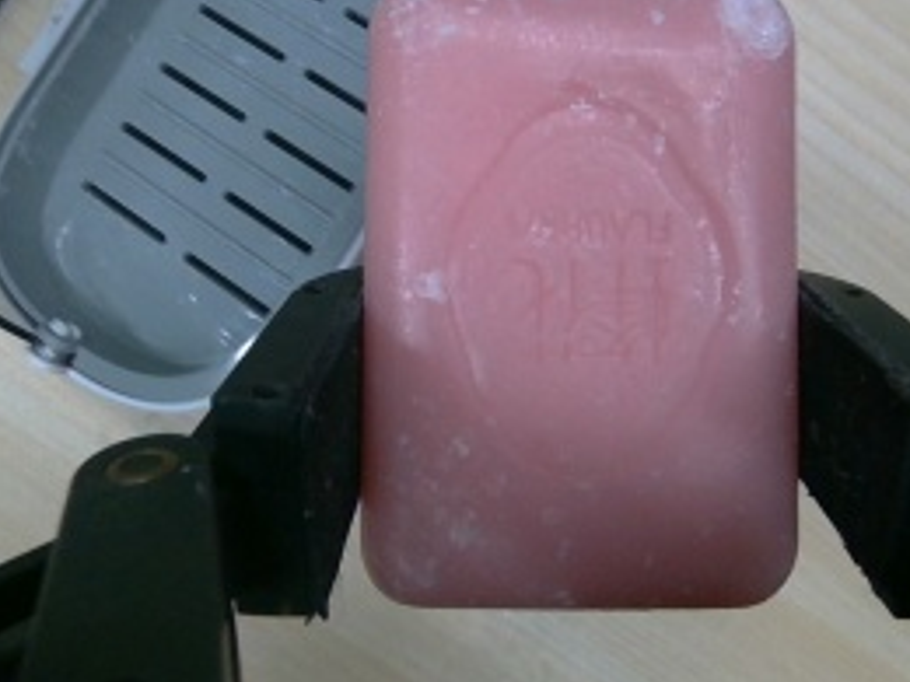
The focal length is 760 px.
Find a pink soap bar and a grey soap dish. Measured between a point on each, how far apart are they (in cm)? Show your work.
Pink soap bar: at (579, 393), depth ≈ 8.3 cm
Grey soap dish: at (131, 169), depth ≈ 17.9 cm
Gap across the image ≈ 10.4 cm
Depth gap = 17.9 - 8.3 = 9.6 cm
Distance = √(gap across the image² + depth gap²) = √(10.4² + 9.6²) = 14.2 cm
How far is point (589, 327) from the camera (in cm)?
8.3
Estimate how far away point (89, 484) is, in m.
0.064
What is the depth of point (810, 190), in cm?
22.4
